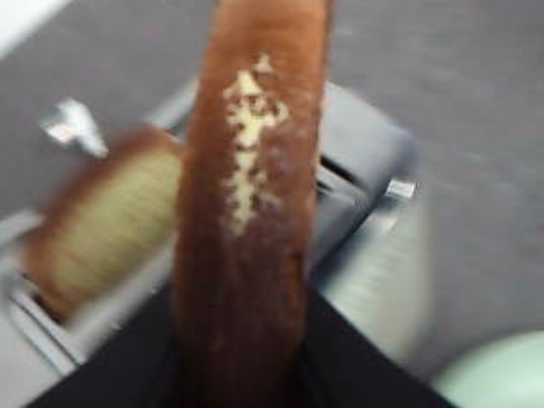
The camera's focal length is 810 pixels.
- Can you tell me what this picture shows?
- A blurry close-up shows a brown, bread-like slice held up in front of a grey and pale green appliance that looks like a toaster, with another brown-edged slice in it, on a grey surface.
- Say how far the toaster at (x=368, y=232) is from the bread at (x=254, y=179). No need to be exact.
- The direct distance between the toaster at (x=368, y=232) and the bread at (x=254, y=179) works out to 0.31 metres.
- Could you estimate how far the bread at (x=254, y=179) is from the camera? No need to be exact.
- From the lens, the bread at (x=254, y=179) is about 0.09 metres away.
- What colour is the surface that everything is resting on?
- The surface is grey.
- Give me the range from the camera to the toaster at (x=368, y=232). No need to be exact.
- From where the picture was taken, the toaster at (x=368, y=232) is about 0.39 metres away.
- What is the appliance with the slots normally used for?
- It is normally used for toasting bread.
